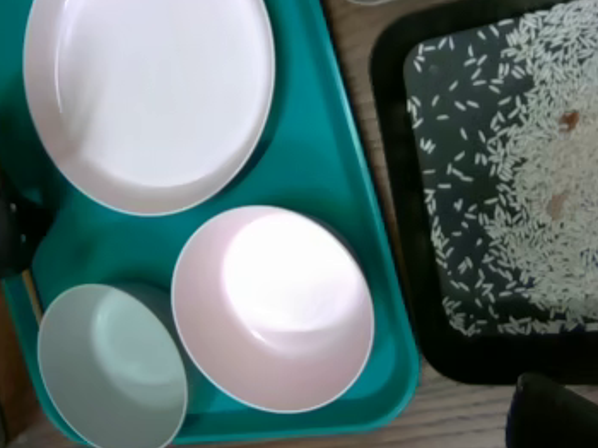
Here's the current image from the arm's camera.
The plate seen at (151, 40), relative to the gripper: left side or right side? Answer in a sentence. With respect to the fingers, the plate seen at (151, 40) is located on the left.
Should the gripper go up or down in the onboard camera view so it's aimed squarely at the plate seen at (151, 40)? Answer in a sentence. The gripper, to aim squarely at the plate seen at (151, 40), must move in the image up.
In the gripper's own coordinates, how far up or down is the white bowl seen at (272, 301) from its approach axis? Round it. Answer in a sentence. The up/down offset of the white bowl seen at (272, 301) from the tool axis, in gripper coordinates, is 5 inches down.
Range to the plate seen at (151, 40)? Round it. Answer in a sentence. The plate seen at (151, 40) appears at a camera distance of 14 inches.
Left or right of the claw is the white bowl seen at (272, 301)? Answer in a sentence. To bring the tool in line with the white bowl seen at (272, 301), nudge it right.
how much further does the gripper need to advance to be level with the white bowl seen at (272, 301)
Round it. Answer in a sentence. In the pointing direction, the distance still to close between the jaws and the white bowl seen at (272, 301) is 9 inches.
